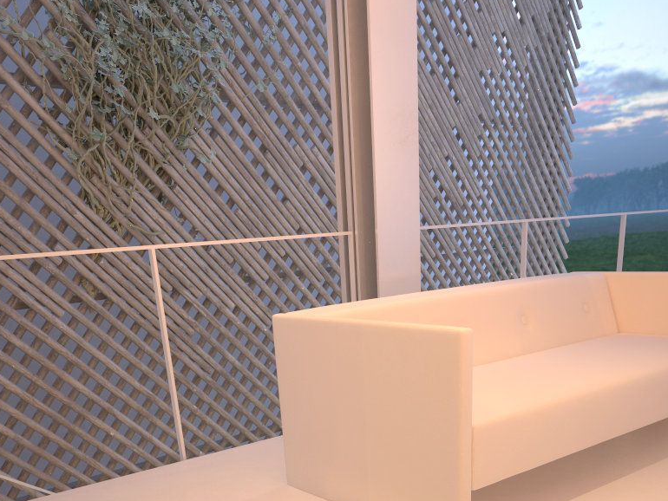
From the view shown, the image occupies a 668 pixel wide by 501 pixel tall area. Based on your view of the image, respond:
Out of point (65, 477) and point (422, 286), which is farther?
point (422, 286)

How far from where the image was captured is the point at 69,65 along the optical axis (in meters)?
3.07

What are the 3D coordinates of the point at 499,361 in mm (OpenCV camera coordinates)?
(355, 226, 1561)

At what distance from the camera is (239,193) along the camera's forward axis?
3.63m

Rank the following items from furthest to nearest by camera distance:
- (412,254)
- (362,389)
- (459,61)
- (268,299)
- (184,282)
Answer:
(268,299)
(459,61)
(184,282)
(412,254)
(362,389)

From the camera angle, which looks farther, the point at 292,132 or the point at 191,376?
the point at 191,376

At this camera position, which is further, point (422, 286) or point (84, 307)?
point (422, 286)

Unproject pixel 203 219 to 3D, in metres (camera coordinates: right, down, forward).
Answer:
(-0.58, -0.12, 3.47)

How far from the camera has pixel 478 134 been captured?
16.2 ft

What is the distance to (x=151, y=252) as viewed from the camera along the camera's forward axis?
168 centimetres

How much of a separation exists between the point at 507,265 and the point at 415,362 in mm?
4232

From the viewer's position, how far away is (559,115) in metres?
5.71

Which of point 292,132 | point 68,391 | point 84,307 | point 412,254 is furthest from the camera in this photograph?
point 68,391

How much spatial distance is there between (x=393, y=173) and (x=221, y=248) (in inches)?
66.6

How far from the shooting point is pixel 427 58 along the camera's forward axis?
461 centimetres

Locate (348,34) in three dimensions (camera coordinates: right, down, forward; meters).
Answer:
(0.03, -0.47, 2.00)

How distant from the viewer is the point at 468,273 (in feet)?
16.4

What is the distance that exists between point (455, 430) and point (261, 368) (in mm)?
2669

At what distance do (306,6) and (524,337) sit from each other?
2.66 metres

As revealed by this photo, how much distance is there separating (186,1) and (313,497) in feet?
8.56

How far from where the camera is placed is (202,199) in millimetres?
3491

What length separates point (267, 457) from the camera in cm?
166

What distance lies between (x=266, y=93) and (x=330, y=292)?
2.13 m
